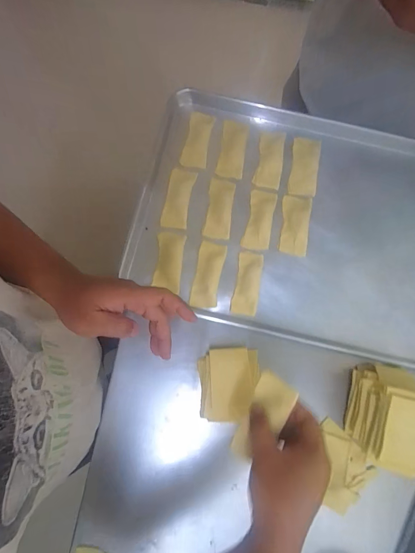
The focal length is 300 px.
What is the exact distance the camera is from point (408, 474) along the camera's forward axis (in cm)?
40.7

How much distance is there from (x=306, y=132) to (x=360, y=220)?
0.644 feet

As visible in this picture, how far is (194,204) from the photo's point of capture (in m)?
0.58

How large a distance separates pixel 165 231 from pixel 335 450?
44.8cm

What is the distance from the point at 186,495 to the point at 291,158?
599mm

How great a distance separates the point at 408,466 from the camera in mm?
405

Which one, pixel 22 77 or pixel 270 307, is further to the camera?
pixel 22 77

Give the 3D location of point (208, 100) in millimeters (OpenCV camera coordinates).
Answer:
(2, -333, 571)

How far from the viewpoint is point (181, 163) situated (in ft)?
1.83

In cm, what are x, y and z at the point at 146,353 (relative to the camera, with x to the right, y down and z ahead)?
(-10.1, 12.9, 50.4)

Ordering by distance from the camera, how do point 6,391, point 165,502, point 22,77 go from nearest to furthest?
point 6,391
point 165,502
point 22,77

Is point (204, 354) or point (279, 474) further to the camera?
point (204, 354)

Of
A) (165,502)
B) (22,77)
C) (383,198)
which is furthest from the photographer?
(22,77)

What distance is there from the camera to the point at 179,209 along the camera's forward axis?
55.2 cm

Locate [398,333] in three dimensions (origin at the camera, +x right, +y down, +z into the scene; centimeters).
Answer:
(32.0, 9.6, 50.6)

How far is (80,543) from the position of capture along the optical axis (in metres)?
0.45

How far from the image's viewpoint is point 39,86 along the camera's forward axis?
149.9 cm

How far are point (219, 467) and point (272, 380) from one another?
22.8 cm

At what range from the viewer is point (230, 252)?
1.736ft

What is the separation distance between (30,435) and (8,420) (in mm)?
36

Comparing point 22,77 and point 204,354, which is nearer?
point 204,354

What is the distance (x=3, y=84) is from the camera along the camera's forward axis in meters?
1.45

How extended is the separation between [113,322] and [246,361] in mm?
225
